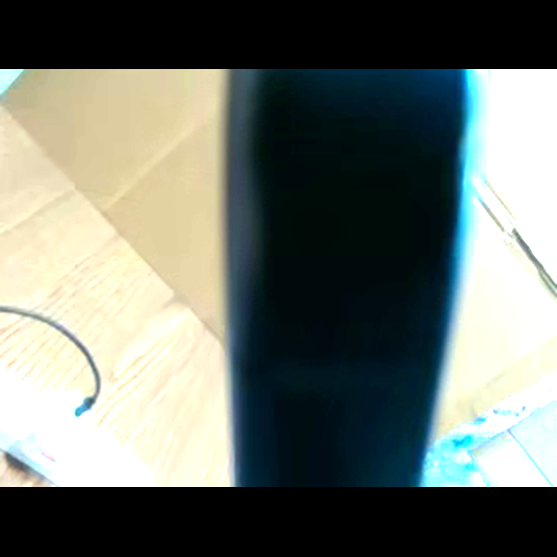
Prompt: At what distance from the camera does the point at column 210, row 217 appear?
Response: I'd say 96.2 centimetres.

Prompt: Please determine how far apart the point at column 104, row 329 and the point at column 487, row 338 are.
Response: They're about 54.5 centimetres apart.

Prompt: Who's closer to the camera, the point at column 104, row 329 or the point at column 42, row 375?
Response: Should be the point at column 42, row 375.

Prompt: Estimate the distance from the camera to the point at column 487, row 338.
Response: I'd estimate 99.1 centimetres.

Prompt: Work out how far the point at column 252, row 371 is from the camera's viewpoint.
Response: Close to 4.8 centimetres.

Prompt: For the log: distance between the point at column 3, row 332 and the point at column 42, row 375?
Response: Straight line: 6.0 centimetres.

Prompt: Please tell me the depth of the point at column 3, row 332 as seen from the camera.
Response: It's roughly 68.5 centimetres from the lens.

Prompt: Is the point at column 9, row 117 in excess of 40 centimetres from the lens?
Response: yes

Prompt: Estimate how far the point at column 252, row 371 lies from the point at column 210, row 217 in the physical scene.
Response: About 92.3 centimetres.

